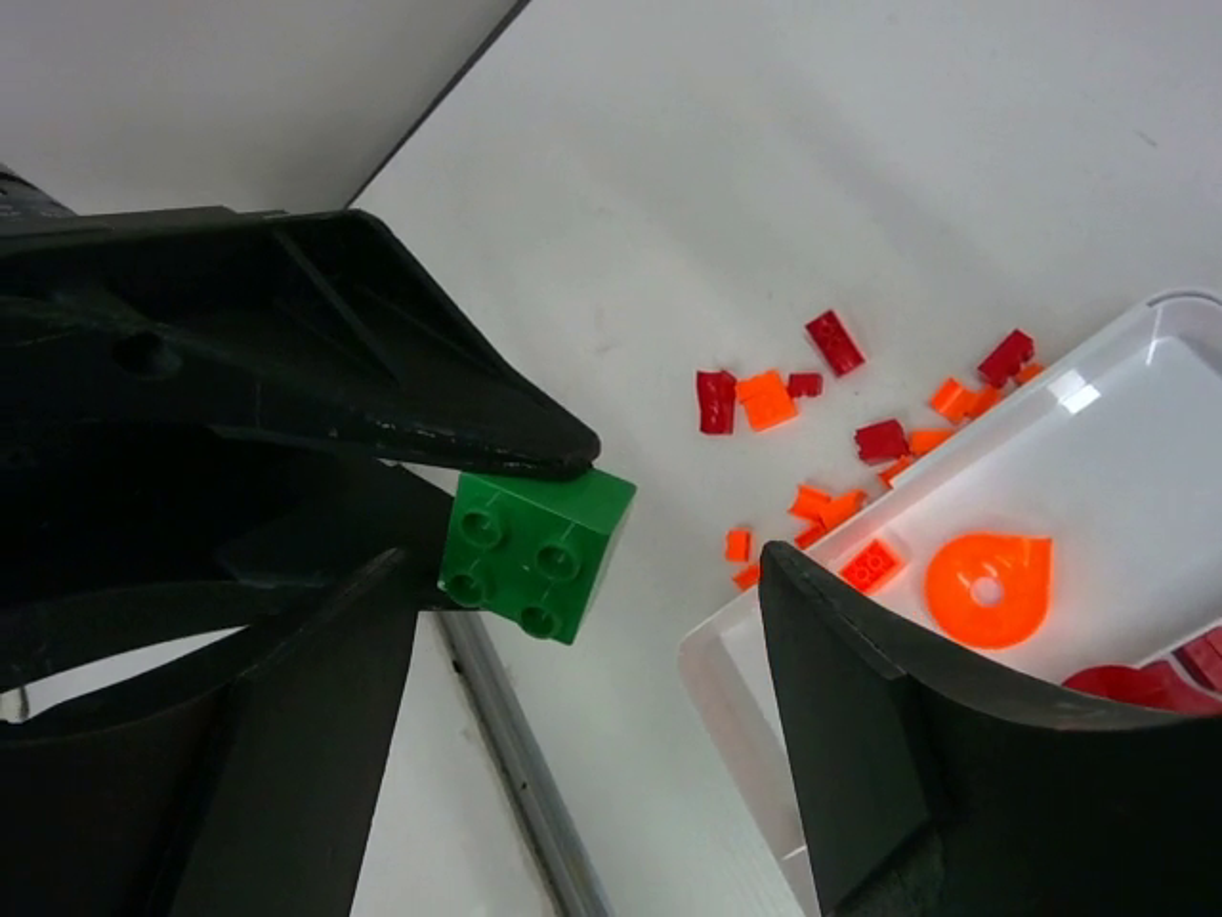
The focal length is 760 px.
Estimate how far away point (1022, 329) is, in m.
0.341
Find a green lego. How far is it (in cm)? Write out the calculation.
Pixel: (527, 543)
Opposite edges: (455, 508), (600, 566)
Size in the image = √((600 - 455)² + (566 - 508)²) = 156 px
Actual size ≈ 3.0 cm
Depth = focal length · actual size / size in the image = 760 · 3.0 / 156 = 14.6 cm
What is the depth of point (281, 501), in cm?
17.2
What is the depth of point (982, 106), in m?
0.371
